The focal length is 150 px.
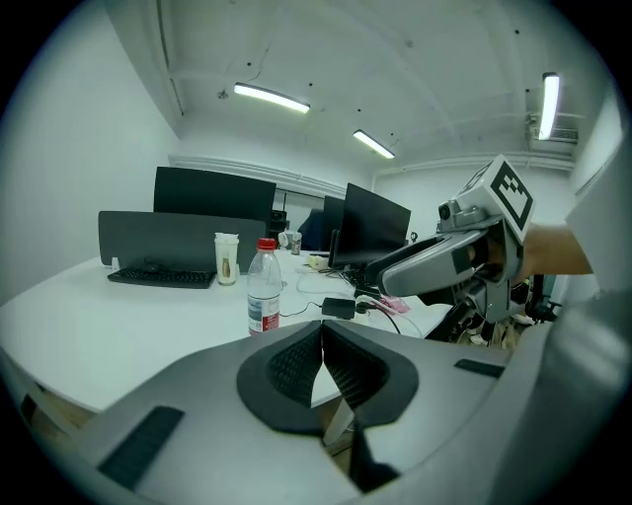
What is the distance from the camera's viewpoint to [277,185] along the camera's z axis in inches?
122.83

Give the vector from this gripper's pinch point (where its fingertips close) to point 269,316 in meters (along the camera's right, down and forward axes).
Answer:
(-0.099, 0.069, 0.143)

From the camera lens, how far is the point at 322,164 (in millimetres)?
3274

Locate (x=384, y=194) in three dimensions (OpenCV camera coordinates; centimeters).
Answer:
(186.8, -155.7, 389.1)

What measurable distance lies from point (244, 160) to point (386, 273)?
10.968 ft

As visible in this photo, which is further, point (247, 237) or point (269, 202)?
point (269, 202)

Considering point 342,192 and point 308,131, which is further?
point 342,192

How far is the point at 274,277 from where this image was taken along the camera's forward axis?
0.26m

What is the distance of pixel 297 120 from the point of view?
2.57 metres

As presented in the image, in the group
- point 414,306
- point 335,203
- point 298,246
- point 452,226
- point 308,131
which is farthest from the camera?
point 308,131

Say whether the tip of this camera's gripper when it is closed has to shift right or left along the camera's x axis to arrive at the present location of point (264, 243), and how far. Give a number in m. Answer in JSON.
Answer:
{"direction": "left", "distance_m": 0.104}

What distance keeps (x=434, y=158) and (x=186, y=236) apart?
4422mm

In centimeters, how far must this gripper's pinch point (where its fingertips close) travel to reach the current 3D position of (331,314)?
29.3

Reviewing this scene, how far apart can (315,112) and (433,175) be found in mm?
2942

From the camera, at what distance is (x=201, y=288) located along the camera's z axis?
44.0cm

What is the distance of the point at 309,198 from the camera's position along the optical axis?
3.79 metres

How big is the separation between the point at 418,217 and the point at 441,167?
4.396ft

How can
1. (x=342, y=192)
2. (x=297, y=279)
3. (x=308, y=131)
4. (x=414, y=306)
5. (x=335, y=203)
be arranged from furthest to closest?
(x=342, y=192) → (x=308, y=131) → (x=335, y=203) → (x=297, y=279) → (x=414, y=306)

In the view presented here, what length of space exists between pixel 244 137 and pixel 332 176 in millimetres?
2155

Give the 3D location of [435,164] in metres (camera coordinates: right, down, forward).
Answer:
(2.678, -1.956, 2.608)

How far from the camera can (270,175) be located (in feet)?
9.24

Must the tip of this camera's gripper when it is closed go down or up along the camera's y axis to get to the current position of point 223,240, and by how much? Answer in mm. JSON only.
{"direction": "up", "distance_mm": 86}

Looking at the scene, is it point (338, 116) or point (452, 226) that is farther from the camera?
point (338, 116)

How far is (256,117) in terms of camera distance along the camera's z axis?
2358 millimetres

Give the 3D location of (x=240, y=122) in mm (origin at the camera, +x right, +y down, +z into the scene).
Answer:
(-1574, -2562, 2256)

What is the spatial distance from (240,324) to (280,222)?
2580 millimetres

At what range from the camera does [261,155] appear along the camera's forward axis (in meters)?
2.64
